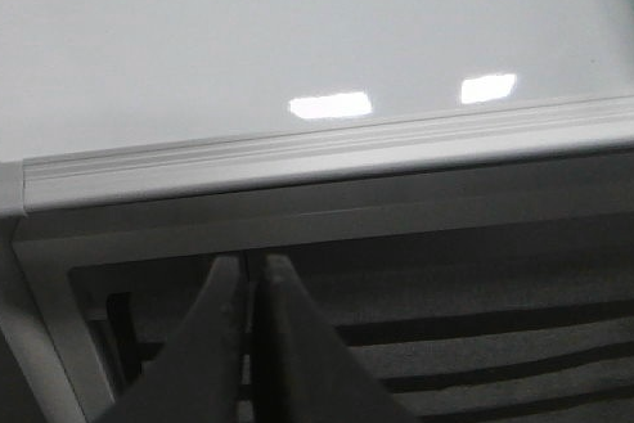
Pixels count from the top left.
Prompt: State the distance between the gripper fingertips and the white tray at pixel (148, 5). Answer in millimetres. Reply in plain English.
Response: 151 millimeters, roughly.

